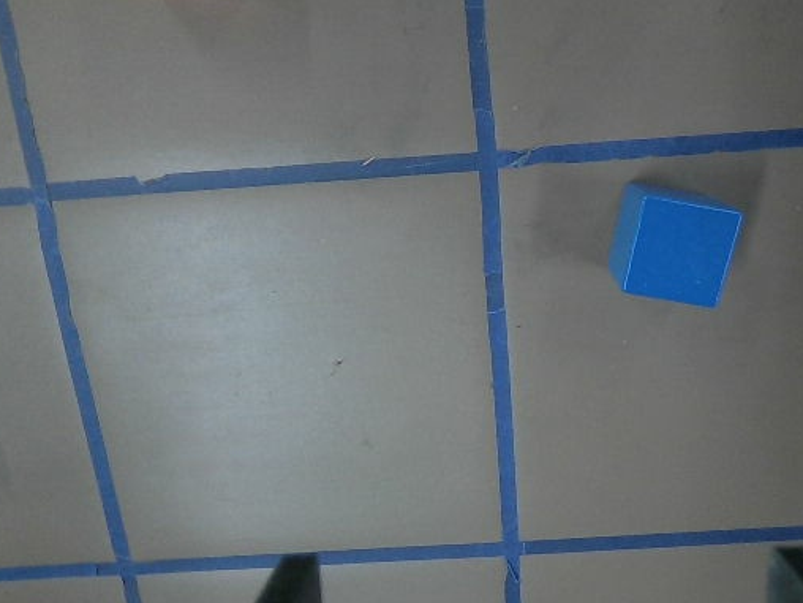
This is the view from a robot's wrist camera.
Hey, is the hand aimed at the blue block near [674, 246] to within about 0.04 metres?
no
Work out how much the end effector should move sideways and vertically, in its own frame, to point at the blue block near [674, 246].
Shift 3.1 inches right and 2.5 inches up.
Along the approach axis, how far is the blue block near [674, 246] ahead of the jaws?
Around 7.9 inches to go.
